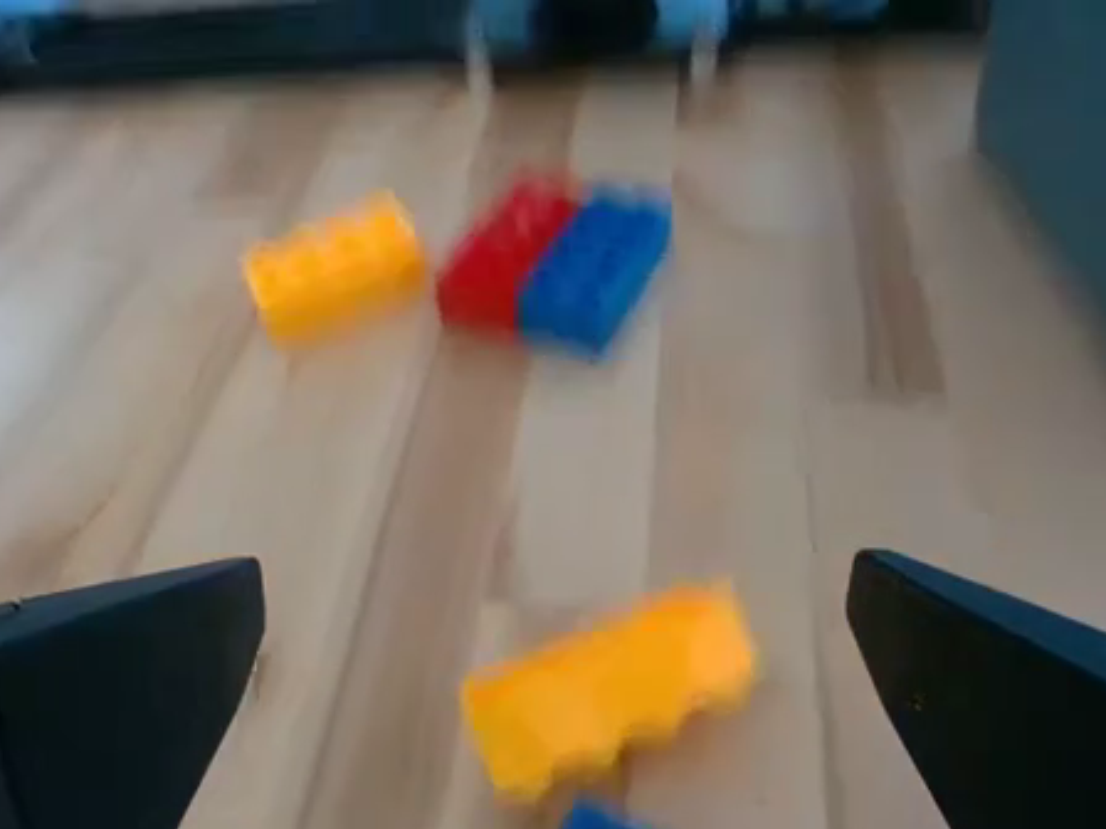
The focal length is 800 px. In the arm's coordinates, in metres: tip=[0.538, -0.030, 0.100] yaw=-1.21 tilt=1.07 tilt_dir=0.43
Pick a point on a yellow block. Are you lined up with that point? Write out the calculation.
Yellow block: pixel (611, 687)
Where the gripper would land if lowered vertically: (581, 790)
Offset right in the picture: about 0.009 m
Offset up in the picture: about 0.020 m
Picture right, in the arm's axes = (cos(yaw), sin(yaw)) = (cos(-1.21), sin(-1.21)) = (0.353, -0.936)
Picture up, in the arm's axes = (-sin(yaw), cos(yaw)) = (0.936, 0.353)
Move = offset right * picture right + offset up * picture up = 0.009 * (0.353, -0.936) + 0.020 * (0.936, 0.353) = (0.022, -0.001) m
Goal = tip + move = (0.538, -0.030) + (0.022, -0.001) = (0.560, -0.031) m
Length of the move = sqrt(0.022^2 + (-0.001)^2) = 0.022 m
Lined up (within 0.02 m)? 0.022 >= 0.02, so no
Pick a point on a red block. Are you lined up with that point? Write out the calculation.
Red block: pixel (499, 247)
Where the gripper would land if lowered vertically: (581, 790)
Offset right in the picture: about -0.014 m
Offset up in the picture: about 0.184 m
Picture right, in the arm's axes = (cos(yaw), sin(yaw)) = (cos(-1.21), sin(-1.21)) = (0.353, -0.936)
Picture up, in the arm's axes = (-sin(yaw), cos(yaw)) = (0.936, 0.353)
Move = offset right * picture right + offset up * picture up = -0.014 * (0.353, -0.936) + 0.184 * (0.936, 0.353) = (0.167, 0.078) m
Goal = tip + move = (0.538, -0.030) + (0.167, 0.078) = (0.705, 0.048) m
Length of the move = sqrt(0.167^2 + 0.078^2) = 0.184 m
Lined up (within 0.02 m)? 0.184 >= 0.02, so no
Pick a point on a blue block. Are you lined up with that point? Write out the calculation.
Blue block: pixel (596, 267)
Where the gripper would land if lowered vertically: (581, 790)
Offset right in the picture: about 0.020 m
Offset up in the picture: about 0.168 m
Picture right, in the arm's axes = (cos(yaw), sin(yaw)) = (cos(-1.21), sin(-1.21)) = (0.353, -0.936)
Picture up, in the arm's axes = (-sin(yaw), cos(yaw)) = (0.936, 0.353)
Move = offset right * picture right + offset up * picture up = 0.020 * (0.353, -0.936) + 0.168 * (0.936, 0.353) = (0.164, 0.041) m
Goal = tip + move = (0.538, -0.030) + (0.164, 0.041) = (0.702, 0.011) m
Length of the move = sqrt(0.164^2 + 0.041^2) = 0.169 m
Lined up (within 0.02 m)? 0.169 >= 0.02, so no
